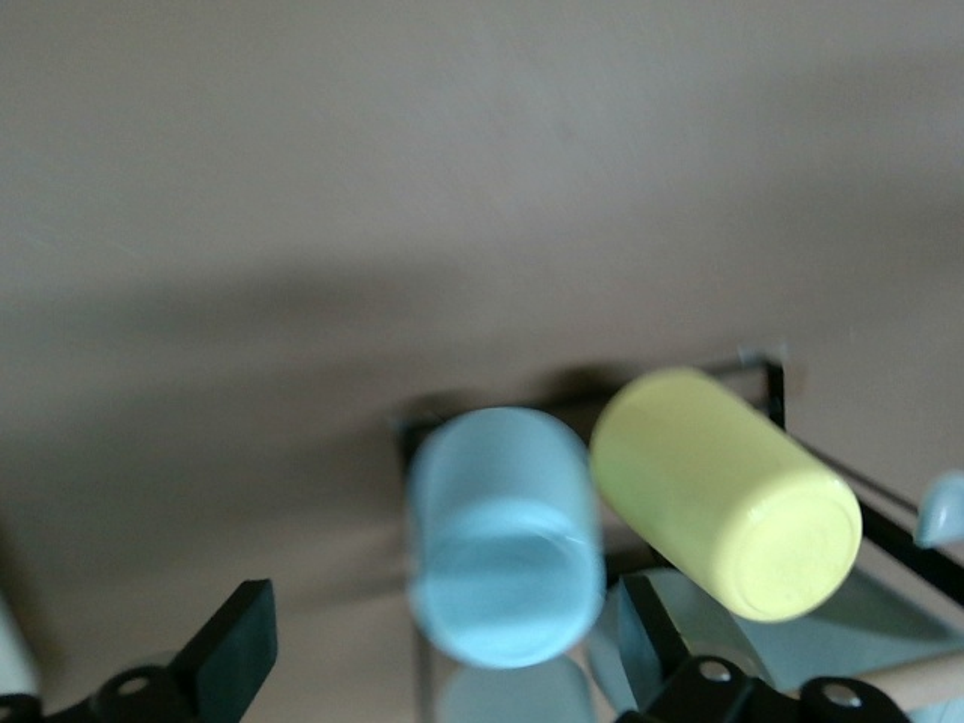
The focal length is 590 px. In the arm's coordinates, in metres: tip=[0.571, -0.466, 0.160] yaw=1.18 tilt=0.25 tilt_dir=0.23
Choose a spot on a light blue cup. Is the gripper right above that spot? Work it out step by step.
Light blue cup: at (506, 588)
Spot straight below the gripper: (446, 566)
Offset right in the picture: about 0.017 m
Offset up in the picture: about -0.008 m
Picture right, in the arm's axes = (cos(yaw), sin(yaw)) = (cos(1.18), sin(1.18)) = (0.381, 0.925)
Picture up, in the arm's axes = (-sin(yaw), cos(yaw)) = (-0.925, 0.381)
Move = offset right * picture right + offset up * picture up = 0.017 * (0.381, 0.925) + (-0.008) * (-0.925, 0.381) = (0.014, 0.013) m
Target = tip + move = (0.571, -0.466) + (0.014, 0.013) = (0.585, -0.453) m
Distance to move = sqrt(0.014^2 + 0.013^2) = 0.019 m
Lined up (within 0.02 m)? 0.019 < 0.02, so yes
